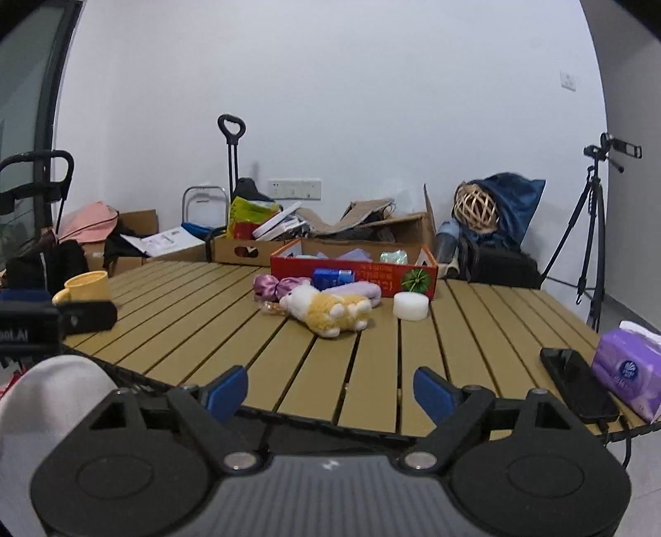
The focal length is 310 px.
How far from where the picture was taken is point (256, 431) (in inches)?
10.58

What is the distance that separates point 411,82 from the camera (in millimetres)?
1031

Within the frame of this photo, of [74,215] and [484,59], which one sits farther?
[74,215]

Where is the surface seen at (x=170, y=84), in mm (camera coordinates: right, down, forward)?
(-901, -1195, 1220)

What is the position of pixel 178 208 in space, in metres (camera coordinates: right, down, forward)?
(-0.820, -0.484, 1.452)

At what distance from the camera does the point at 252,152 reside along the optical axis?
1.28 m

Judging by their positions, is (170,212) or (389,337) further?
(170,212)

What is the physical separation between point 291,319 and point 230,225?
0.43 meters

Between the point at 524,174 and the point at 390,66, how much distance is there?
73.8 cm

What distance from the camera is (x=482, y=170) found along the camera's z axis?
108.9cm

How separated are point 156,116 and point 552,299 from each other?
6.436 feet

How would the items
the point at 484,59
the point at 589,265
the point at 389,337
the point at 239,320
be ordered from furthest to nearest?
the point at 589,265
the point at 484,59
the point at 239,320
the point at 389,337

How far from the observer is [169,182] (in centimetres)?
141.6

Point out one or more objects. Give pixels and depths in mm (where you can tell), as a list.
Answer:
- purple tissue pack (628,368)
- pink satin bow (277,286): 528 mm
- red open box (355,269): 567 mm
- black phone (576,382): 279 mm
- small blue pack (333,277): 550 mm
- white foam disc (410,306): 479 mm

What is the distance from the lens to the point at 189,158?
1351 millimetres

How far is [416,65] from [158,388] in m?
1.42

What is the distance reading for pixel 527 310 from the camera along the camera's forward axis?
1.770 feet

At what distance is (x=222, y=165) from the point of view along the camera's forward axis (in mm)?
1331
